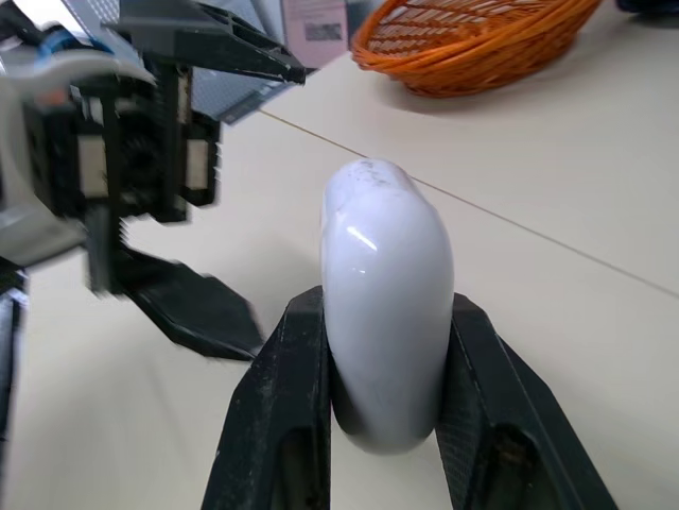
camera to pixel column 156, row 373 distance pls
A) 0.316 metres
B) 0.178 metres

A)

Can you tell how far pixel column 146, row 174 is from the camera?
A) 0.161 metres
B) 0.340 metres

A)

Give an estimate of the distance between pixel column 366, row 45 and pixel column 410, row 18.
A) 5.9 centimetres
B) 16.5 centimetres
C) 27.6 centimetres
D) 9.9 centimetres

D)

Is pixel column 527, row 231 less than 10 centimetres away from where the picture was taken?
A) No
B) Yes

A)

